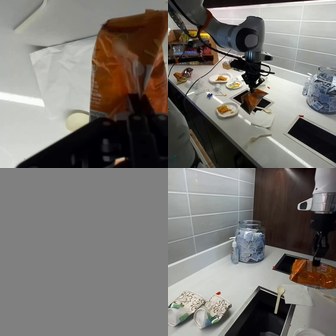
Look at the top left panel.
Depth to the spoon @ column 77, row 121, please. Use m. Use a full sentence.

Along the camera's viewing axis, the spoon @ column 77, row 121 is 0.379 m out.

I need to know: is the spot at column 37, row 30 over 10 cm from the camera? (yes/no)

yes

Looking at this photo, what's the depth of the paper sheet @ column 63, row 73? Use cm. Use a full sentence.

The distance between the lens and the paper sheet @ column 63, row 73 is 36.0 cm.

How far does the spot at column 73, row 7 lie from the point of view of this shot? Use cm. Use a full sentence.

The spot at column 73, row 7 sits 33.5 cm from the camera.

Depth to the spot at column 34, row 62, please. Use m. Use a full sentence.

The spot at column 34, row 62 has a depth from the camera of 0.352 m.

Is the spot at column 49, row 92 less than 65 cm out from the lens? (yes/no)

yes

